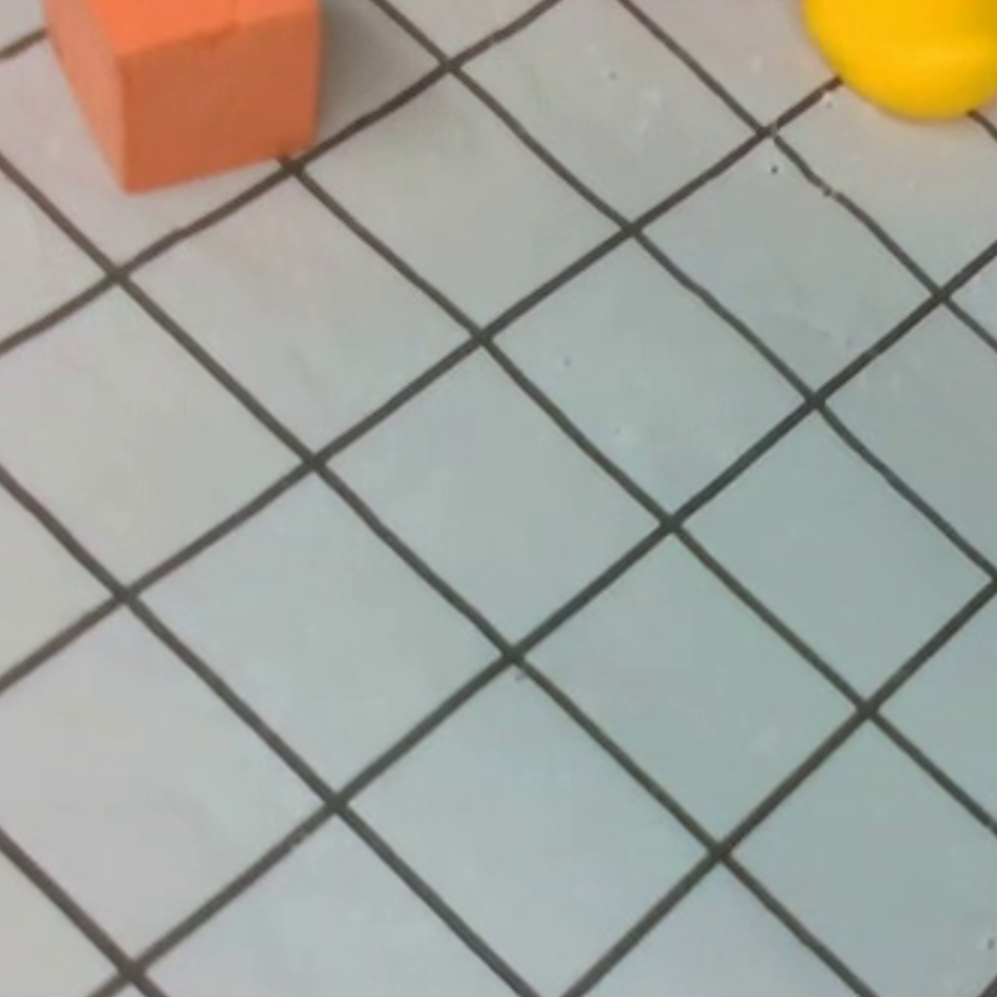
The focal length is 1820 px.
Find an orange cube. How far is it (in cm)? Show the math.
Pixel: (185, 61)
Opposite edges: (70, 87), (317, 87)
Size in pixels = 317 − 70 = 247 px
Physical size ≈ 4.3 cm
Depth = focal length × physical size ÷ size in pixels = 1820 × 4.3 ÷ 247 = 31.7 cm
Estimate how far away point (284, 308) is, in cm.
32.4
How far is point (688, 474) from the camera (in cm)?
33.0
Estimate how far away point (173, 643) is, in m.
0.295
